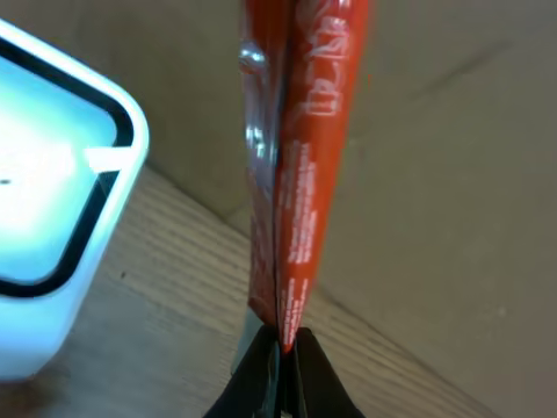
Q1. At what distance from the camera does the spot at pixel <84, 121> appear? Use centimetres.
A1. 15

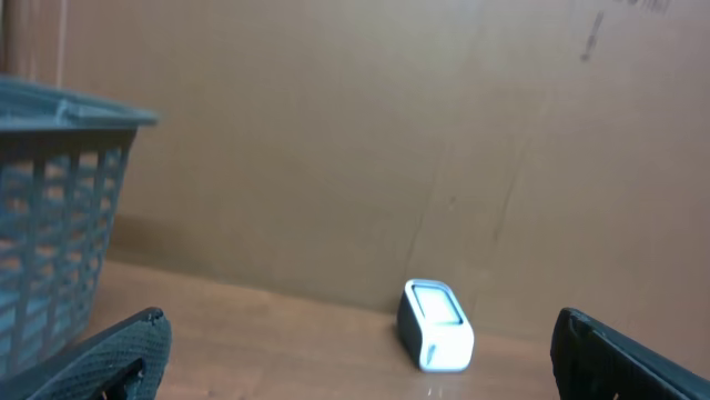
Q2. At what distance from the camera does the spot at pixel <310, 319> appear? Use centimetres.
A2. 58

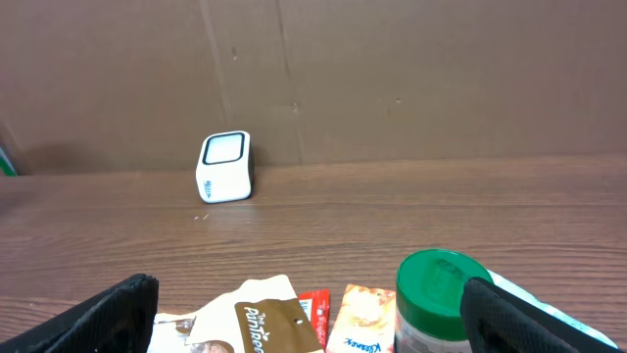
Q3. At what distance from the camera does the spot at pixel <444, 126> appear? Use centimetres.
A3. 56

